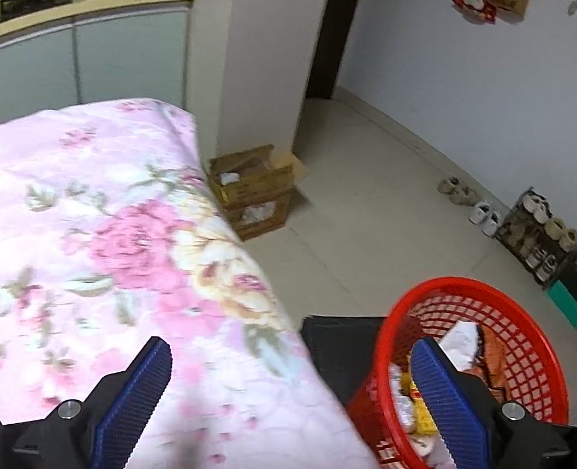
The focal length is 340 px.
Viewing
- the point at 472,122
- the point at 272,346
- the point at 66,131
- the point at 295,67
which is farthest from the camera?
the point at 472,122

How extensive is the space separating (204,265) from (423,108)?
6.693 feet

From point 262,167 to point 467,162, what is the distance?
1.323 metres

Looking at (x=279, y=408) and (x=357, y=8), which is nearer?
(x=279, y=408)

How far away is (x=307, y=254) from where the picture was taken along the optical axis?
1189 mm

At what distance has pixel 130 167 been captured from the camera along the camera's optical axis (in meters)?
0.280

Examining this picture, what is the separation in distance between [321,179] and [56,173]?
4.421 ft

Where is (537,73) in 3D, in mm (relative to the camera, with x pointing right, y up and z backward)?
(1242, 827, -1198)

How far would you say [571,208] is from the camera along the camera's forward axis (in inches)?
50.54

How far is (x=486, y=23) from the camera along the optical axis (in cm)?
130.2

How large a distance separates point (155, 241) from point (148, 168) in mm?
95

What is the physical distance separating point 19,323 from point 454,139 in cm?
208.5

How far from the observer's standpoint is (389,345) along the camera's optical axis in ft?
0.713

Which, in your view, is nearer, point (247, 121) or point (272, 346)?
point (272, 346)

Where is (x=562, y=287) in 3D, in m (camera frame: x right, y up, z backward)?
(1.309, -0.230, -1.199)

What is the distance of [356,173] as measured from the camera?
5.371 feet

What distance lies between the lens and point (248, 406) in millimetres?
154

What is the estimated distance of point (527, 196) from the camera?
1.312 m

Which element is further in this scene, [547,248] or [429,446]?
[547,248]

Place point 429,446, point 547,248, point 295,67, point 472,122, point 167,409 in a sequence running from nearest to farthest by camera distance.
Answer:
point 167,409 < point 429,446 < point 295,67 < point 547,248 < point 472,122

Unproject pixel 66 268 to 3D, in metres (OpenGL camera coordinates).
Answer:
(-0.148, -0.021, -0.188)

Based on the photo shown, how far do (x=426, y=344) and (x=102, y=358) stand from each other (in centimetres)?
16.1

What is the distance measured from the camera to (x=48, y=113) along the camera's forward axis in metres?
0.325
